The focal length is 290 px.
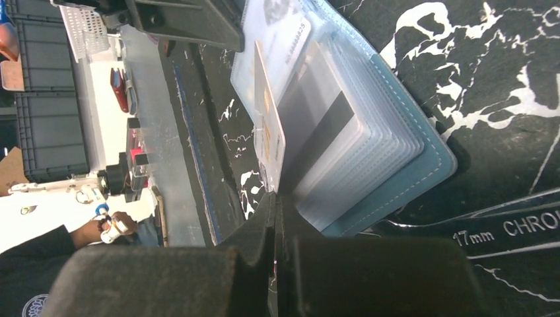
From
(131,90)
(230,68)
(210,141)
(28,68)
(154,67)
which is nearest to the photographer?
(230,68)

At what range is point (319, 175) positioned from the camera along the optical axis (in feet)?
0.426

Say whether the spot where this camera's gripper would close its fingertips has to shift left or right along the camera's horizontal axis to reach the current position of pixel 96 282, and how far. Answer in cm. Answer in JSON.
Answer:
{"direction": "left", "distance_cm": 1.8}

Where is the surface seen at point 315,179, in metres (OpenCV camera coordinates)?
(0.016, 0.009, 0.133)

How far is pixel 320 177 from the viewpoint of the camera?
13.0cm

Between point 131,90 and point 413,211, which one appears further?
point 131,90

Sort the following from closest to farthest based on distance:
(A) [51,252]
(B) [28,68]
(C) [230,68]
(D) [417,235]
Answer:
(D) [417,235], (C) [230,68], (A) [51,252], (B) [28,68]

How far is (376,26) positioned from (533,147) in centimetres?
7.3

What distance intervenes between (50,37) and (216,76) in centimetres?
268.0

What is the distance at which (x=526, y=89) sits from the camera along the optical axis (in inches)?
3.23

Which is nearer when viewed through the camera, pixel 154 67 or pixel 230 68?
pixel 230 68

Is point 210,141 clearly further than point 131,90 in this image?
No

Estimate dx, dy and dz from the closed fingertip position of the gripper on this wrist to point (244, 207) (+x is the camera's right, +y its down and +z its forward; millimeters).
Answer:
(-31, 23, 115)

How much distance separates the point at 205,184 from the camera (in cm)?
35.7

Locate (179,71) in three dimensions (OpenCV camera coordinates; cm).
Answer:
(-13.7, -12.2, 38.7)

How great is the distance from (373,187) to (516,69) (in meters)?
0.061

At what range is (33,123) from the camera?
6.270 ft

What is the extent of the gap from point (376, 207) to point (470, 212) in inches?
1.38

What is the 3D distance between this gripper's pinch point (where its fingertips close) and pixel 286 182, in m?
0.011

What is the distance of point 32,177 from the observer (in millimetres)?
1830

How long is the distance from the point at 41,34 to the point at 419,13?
289.5 cm

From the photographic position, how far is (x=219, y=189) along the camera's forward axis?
32.5 centimetres

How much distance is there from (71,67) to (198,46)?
2.479m

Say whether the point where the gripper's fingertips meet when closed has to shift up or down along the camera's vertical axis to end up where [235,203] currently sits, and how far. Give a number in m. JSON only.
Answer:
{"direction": "down", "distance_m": 0.025}

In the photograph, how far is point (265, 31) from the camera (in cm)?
16.8

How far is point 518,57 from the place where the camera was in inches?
3.26

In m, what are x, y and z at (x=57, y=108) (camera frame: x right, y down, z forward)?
(-1.594, -0.377, 2.020)
